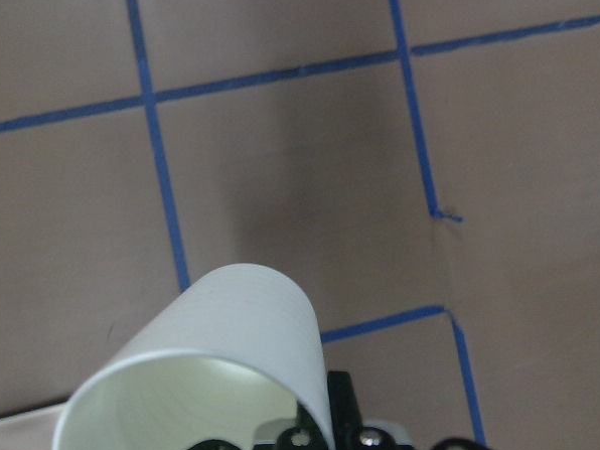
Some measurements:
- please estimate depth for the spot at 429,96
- 45.3cm
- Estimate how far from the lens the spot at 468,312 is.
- 44.9cm
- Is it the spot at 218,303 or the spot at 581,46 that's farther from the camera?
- the spot at 581,46
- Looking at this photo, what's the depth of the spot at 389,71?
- 44.8cm
